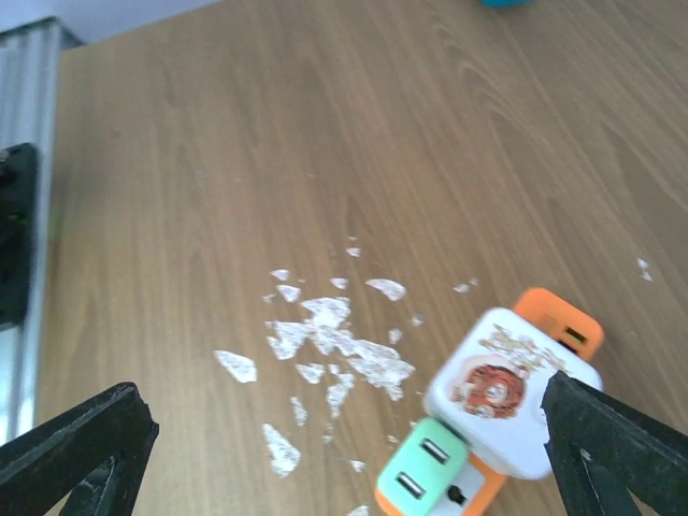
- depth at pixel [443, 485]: 18.0 cm
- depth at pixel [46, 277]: 35.4 cm
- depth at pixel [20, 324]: 33.7 cm
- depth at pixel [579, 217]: 30.8 cm
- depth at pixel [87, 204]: 38.3 cm
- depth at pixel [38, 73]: 48.3 cm
